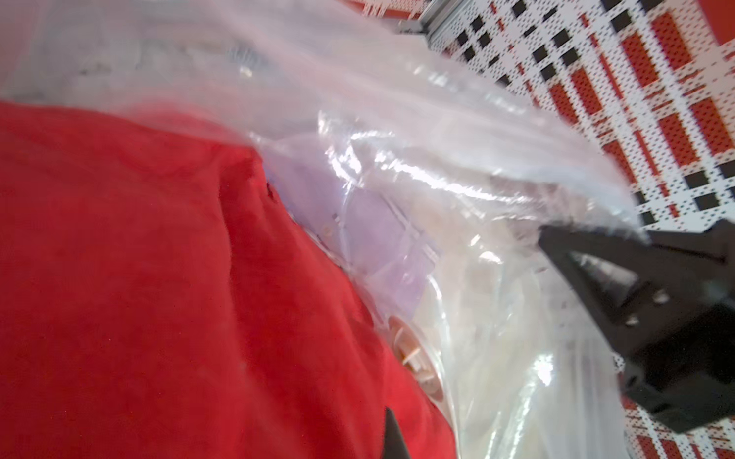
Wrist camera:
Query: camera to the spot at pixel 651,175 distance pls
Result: 512 millimetres
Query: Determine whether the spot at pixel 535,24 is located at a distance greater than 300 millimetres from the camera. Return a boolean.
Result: True
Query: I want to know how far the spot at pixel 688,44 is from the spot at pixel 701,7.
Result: 38 millimetres
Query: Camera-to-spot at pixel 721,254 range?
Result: 180 millimetres
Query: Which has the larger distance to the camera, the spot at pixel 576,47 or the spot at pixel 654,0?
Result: The spot at pixel 576,47
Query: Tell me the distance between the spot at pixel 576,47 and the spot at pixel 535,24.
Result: 75 millimetres
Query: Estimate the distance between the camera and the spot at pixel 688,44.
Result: 450 millimetres
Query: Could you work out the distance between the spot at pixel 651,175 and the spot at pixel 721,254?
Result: 416 millimetres
